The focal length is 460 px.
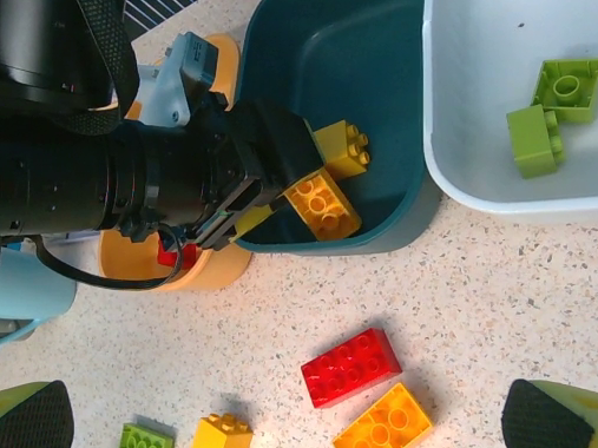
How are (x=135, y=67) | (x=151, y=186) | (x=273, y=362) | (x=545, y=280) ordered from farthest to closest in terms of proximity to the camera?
1. (x=273, y=362)
2. (x=545, y=280)
3. (x=151, y=186)
4. (x=135, y=67)

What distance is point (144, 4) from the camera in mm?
609

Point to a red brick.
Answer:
(170,255)

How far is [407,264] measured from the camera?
1.077 ft

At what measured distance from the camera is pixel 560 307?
26.7cm

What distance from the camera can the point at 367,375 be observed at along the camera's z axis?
302 mm

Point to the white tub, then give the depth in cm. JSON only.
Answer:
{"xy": [491, 87], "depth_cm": 32.4}

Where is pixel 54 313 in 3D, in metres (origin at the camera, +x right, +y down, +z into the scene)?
(-0.306, 0.112, 0.561)

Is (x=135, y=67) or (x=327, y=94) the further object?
(x=327, y=94)

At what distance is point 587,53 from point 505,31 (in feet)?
0.188

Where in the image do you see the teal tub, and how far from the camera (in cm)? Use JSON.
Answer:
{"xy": [372, 52], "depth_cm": 39.8}

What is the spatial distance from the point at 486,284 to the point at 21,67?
273 mm

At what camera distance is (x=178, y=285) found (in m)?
0.365

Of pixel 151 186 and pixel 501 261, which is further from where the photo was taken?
pixel 501 261

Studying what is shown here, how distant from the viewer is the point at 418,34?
14.78 inches

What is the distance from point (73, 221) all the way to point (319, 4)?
1.003 feet

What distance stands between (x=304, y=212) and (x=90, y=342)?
0.339 metres

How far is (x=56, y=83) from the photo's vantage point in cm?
17.8

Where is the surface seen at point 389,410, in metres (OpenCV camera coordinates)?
(0.056, 0.116, 0.286)

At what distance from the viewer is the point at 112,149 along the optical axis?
0.214m
